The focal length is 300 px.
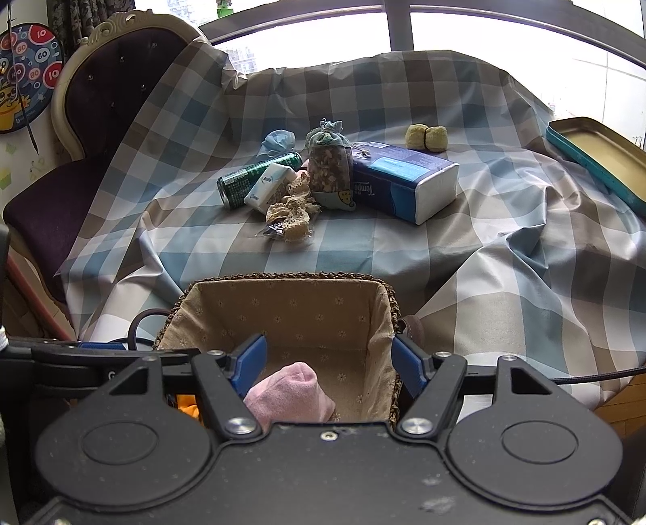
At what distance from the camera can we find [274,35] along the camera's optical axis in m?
0.762

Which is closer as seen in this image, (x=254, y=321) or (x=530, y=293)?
(x=530, y=293)

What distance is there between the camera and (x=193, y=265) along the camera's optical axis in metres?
0.379

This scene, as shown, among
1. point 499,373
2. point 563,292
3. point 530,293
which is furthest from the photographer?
point 563,292

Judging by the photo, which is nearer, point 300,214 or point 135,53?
point 300,214

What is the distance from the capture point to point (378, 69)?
0.605 meters

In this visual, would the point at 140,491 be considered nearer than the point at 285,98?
Yes

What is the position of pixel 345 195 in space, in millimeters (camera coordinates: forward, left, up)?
(392, -19, 95)

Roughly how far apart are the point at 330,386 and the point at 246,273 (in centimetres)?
16.3

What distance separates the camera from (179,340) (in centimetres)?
29.1

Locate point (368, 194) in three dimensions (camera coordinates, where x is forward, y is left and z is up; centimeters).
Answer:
(39.2, -4.9, 9.7)

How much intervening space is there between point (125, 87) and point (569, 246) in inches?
40.25

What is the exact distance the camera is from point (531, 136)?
1.654 ft

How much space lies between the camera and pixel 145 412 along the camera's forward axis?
0.176 ft

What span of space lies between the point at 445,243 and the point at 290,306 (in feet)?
0.606

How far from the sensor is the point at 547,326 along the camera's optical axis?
218 millimetres

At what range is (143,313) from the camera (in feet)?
0.883

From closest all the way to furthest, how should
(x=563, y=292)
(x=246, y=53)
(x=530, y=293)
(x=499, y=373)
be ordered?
1. (x=499, y=373)
2. (x=530, y=293)
3. (x=563, y=292)
4. (x=246, y=53)

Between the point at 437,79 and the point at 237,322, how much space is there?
2.207 feet

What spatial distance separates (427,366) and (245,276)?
0.266 m

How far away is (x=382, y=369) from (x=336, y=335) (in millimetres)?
105

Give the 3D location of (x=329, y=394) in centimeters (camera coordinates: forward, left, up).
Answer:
(29.9, 0.2, -13.4)

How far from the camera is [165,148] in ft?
2.088
